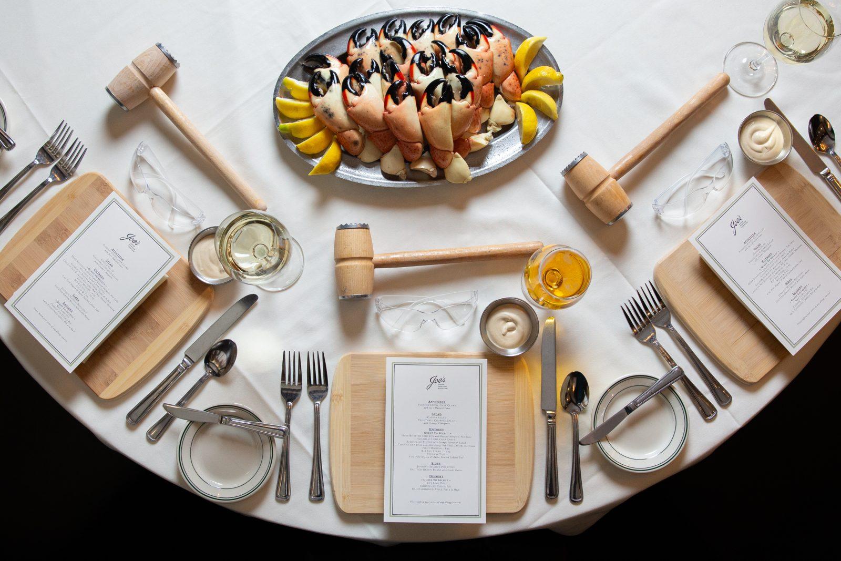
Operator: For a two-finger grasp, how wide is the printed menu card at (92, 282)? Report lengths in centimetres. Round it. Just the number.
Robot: 13
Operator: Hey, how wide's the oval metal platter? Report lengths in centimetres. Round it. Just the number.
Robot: 24
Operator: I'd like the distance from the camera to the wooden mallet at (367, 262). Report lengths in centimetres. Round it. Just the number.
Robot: 100
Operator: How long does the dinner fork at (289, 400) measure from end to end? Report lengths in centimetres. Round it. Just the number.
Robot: 20
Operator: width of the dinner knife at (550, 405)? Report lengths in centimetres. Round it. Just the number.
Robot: 2
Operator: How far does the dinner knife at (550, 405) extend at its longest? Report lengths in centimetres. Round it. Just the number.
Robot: 24
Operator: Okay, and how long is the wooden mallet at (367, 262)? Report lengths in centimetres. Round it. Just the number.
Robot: 27
